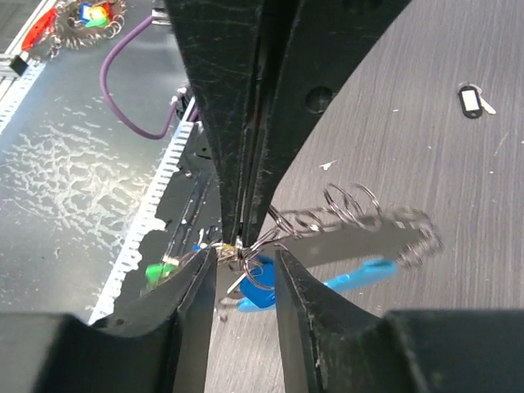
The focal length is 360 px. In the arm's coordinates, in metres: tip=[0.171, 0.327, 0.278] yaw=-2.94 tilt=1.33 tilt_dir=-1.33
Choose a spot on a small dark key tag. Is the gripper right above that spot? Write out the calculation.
Small dark key tag: pixel (469, 98)
Where the gripper would land: (289, 337)
Error right in the image ≈ 0.246 m
Error up in the image ≈ 0.283 m
Image right, in the arm's axes = (cos(yaw), sin(yaw)) = (cos(-2.94), sin(-2.94)) = (-0.980, -0.200)
Image up, in the arm's axes = (-sin(yaw), cos(yaw)) = (0.200, -0.980)
Move = error right × image right + error up × image up = 0.246 × (-0.980, -0.200) + 0.283 × (0.200, -0.980) = (-0.184, -0.327) m
New position = tip + move = (0.171, 0.327) + (-0.184, -0.327) = (-0.013, 0.000) m
Length of the move = √((-0.184)² + (-0.327)²) = 0.375 m
Lined up (within 0.02 m)? 0.375 ≥ 0.02, so no
